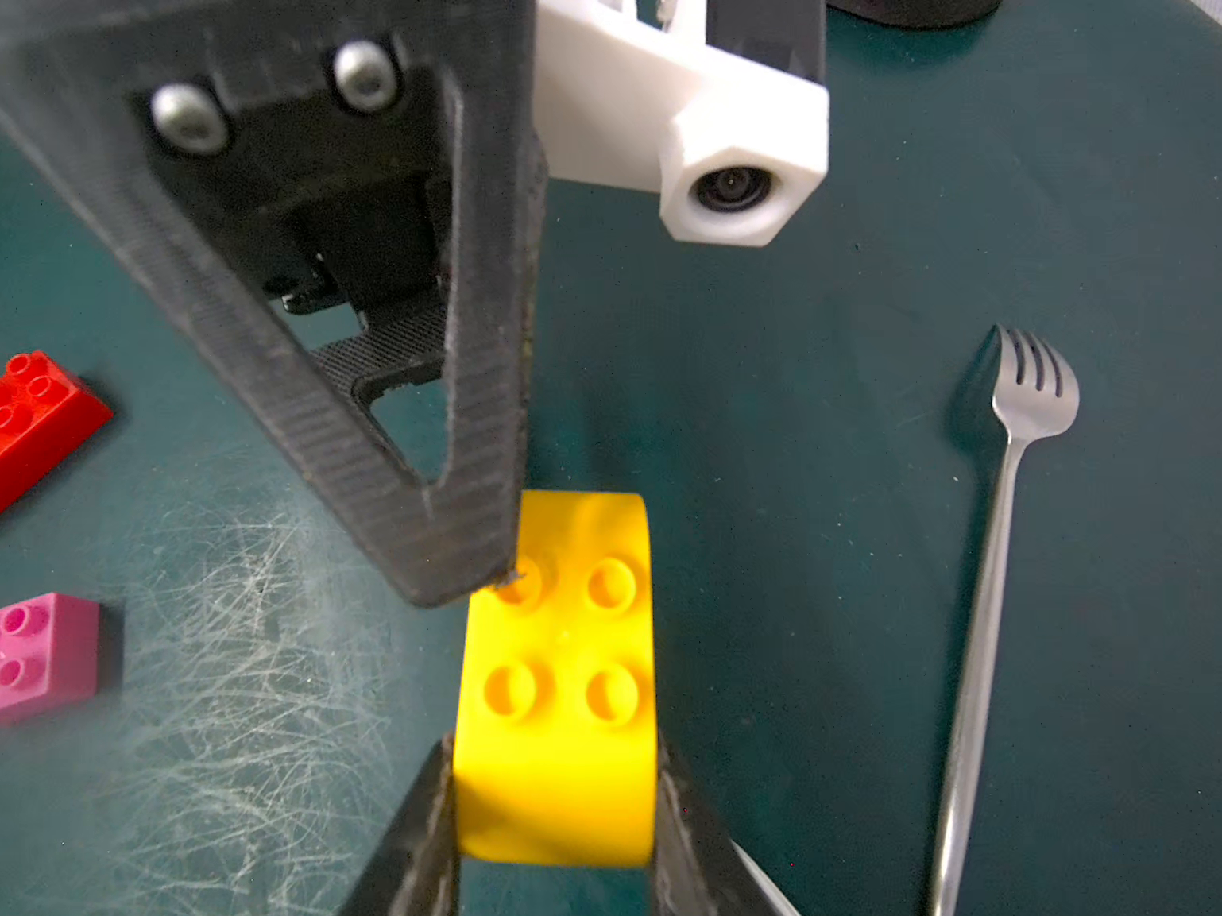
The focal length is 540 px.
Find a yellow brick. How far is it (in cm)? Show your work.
Position in the image: (556, 689)
Edge pixels: (463, 675), (653, 680)
Apparent span = √((653 - 463)² + (680 - 675)²) = 190 px
True span ≈ 3.1 cm
Distance = focal length · true span / apparent span = 540 · 3.1 / 190 = 8.8 cm
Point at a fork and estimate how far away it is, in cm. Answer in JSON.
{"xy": [1038, 385], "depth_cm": 20.5}
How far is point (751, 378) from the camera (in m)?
0.227
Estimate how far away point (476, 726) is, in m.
0.086
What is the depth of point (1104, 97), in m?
0.286
